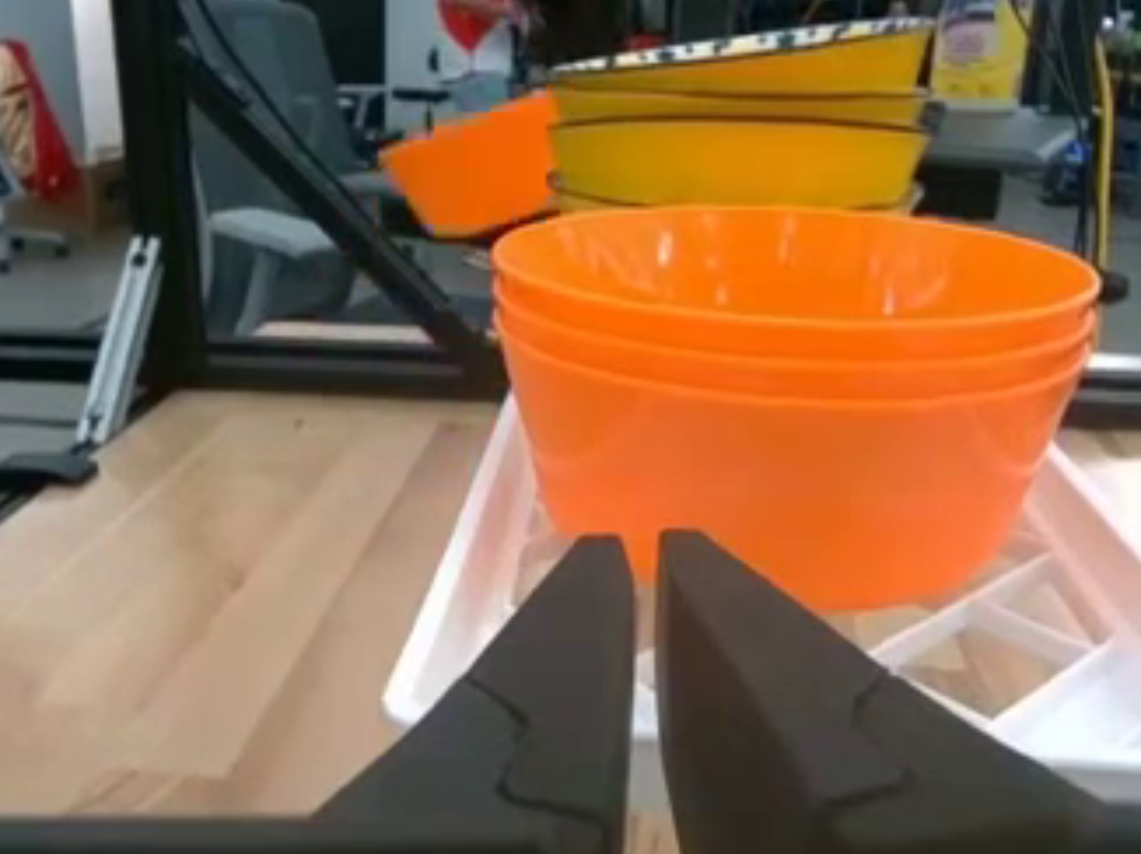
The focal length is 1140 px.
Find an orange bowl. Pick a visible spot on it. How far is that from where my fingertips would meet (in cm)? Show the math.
Where the fingertips would meet: pixel (646, 579), depth ~ 10.9 cm
Orange bowl: pixel (852, 495), depth ~ 19.0 cm
Ahead = object depth - fingertip depth = 19.0 - 10.9 = 8.1 cm
Right of the fingertips ~ 4.2 cm
Down from the fingertips ~ 0.0 cm
Distance = sqrt(ahead**2 + right**2 + down**2) = sqrt(8.1**2 + 4.2**2 + 0.0**2) = 9.1 cm
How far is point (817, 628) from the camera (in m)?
0.082
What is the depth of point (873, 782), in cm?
6.1
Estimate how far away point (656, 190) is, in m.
0.316
